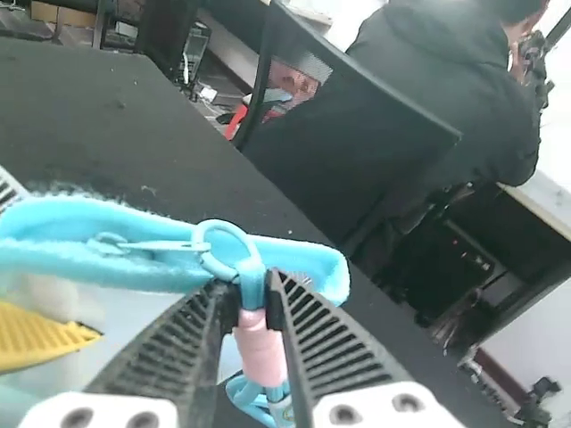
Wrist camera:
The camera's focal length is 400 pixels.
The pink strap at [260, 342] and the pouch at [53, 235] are 7cm apart.
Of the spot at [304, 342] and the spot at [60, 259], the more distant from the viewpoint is the spot at [60, 259].
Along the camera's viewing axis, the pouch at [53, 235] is 12cm out.
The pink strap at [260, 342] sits 14cm from the camera.
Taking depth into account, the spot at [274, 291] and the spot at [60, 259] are 6cm apart.
